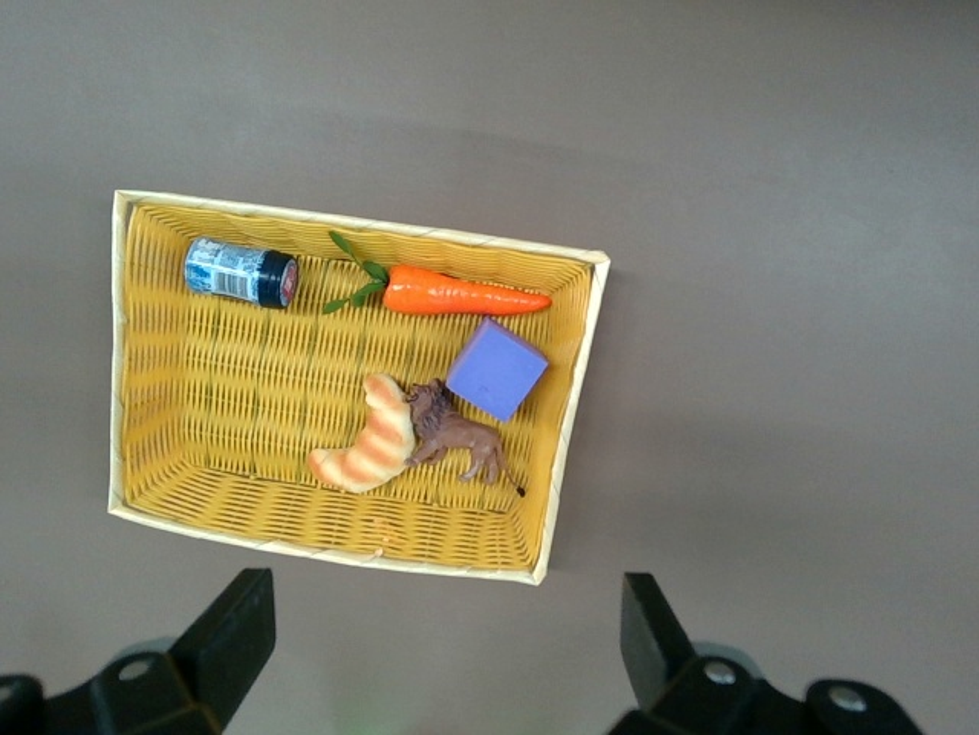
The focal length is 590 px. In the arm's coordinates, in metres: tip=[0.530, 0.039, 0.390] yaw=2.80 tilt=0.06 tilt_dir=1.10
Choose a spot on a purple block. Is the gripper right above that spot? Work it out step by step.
Purple block: pixel (497, 366)
Going straight down, the gripper lands at: (479, 371)
Gap right in the picture ≈ 0.015 m
Gap up in the picture ≈ 0.004 m
Picture right, in the arm's axes = (cos(yaw), sin(yaw)) = (cos(2.80), sin(2.80)) = (-0.942, 0.335)
Picture up, in the arm's axes = (-sin(yaw), cos(yaw)) = (-0.335, -0.942)
Move = gap right · picture right + gap up · picture up = 0.015 · (-0.942, 0.335) + 0.004 · (-0.335, -0.942) = (-0.015, 0.001) m
New position = tip + move = (0.530, 0.039) + (-0.015, 0.001) = (0.515, 0.040) m
Distance to move = √((-0.015)² + 0.001²) = 0.015 m
Lined up (within 0.02 m)? 0.015 < 0.02, so yes
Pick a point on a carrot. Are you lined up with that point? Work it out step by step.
Carrot: pixel (413, 290)
Going straight down, the gripper lands at: (479, 371)
Gap right in the picture ≈ -0.054 m
Gap up in the picture ≈ 0.067 m
Picture right, in the arm's axes = (cos(yaw), sin(yaw)) = (cos(2.80), sin(2.80)) = (-0.942, 0.335)
Picture up, in the arm's axes = (-sin(yaw), cos(yaw)) = (-0.335, -0.942)
Move = gap right · picture right + gap up · picture up = -0.054 · (-0.942, 0.335) + 0.067 · (-0.335, -0.942) = (0.028, -0.081) m
New position = tip + move = (0.530, 0.039) + (0.028, -0.081) = (0.558, -0.042) m
Distance to move = √(0.028² + (-0.081)²) = 0.086 m
Lined up (within 0.02 m)? 0.086 ≥ 0.02, so no
